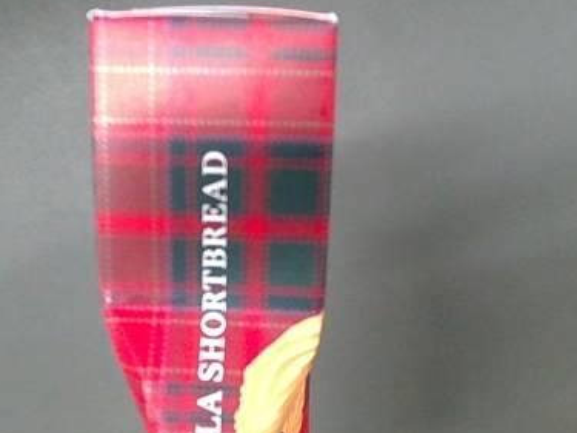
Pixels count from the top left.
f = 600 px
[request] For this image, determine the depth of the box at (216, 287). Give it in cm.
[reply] 9.7
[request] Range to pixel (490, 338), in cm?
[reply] 42.5
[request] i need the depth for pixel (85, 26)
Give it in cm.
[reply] 39.5
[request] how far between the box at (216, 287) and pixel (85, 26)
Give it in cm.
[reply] 34.8
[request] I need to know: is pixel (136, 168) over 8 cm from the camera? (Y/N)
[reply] Y
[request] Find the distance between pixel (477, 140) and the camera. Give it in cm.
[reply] 40.8
